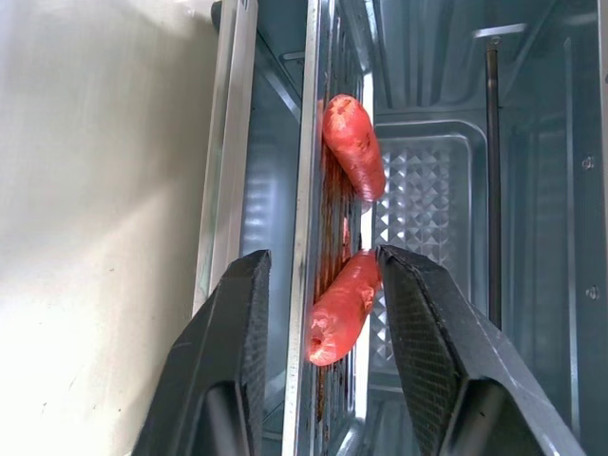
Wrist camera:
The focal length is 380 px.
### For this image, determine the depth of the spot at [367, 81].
25.0cm

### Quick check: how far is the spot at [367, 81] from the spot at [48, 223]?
20.3cm

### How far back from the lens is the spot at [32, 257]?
12.8cm

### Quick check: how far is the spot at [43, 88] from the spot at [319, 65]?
10.1cm

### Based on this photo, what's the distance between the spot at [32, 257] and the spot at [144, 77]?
9.7cm

